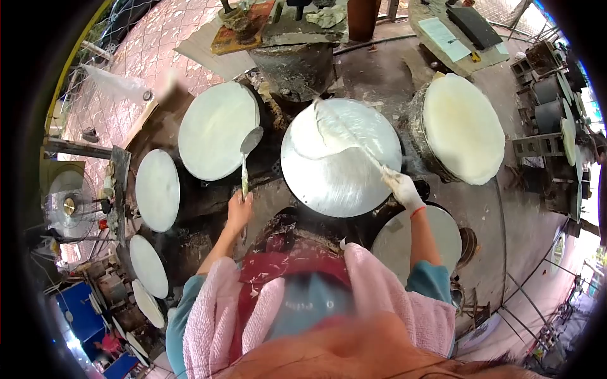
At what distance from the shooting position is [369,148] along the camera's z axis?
585mm

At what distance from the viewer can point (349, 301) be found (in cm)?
24.4

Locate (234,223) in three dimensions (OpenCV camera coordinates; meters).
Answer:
(-0.209, 0.055, 0.455)

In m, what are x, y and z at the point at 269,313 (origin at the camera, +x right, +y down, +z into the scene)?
(-0.057, 0.131, 0.196)

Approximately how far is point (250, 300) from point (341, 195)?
0.443m

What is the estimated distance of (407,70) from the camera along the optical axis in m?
1.275

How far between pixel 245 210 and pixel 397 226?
18.76 inches

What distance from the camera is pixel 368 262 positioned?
1.082 feet

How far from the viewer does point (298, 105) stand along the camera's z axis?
116.7 centimetres

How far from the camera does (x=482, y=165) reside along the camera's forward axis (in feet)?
1.417

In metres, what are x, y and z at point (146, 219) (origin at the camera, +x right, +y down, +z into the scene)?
(-0.829, 0.086, 0.666)

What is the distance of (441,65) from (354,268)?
1.561m

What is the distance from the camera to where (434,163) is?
567 millimetres

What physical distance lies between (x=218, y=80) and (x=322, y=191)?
65.93 inches

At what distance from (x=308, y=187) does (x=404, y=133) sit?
0.498 meters

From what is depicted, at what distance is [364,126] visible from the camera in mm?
579

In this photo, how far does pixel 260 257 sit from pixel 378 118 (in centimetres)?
54.0

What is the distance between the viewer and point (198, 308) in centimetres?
18.2
